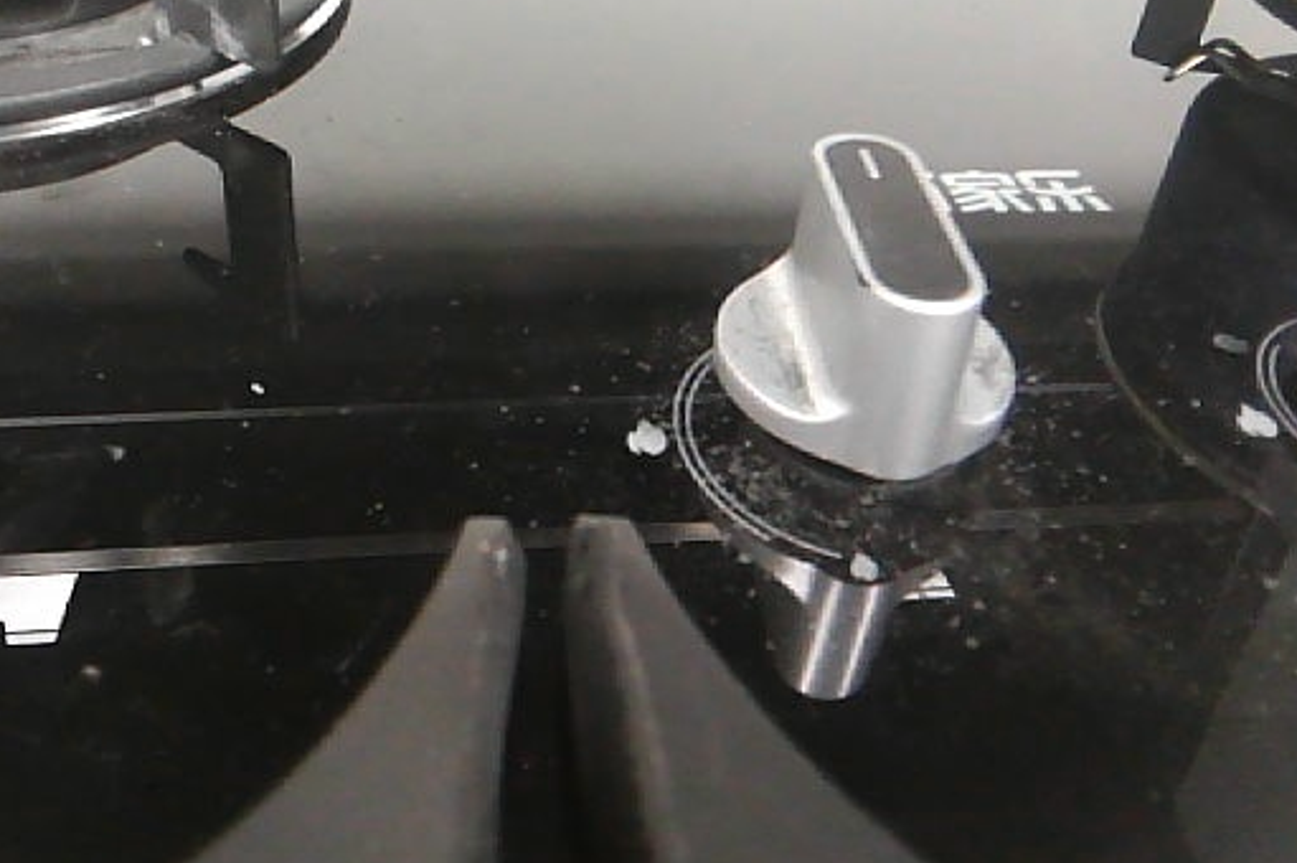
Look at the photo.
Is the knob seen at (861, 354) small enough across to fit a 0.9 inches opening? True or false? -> False.
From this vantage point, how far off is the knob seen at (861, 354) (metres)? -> 0.164
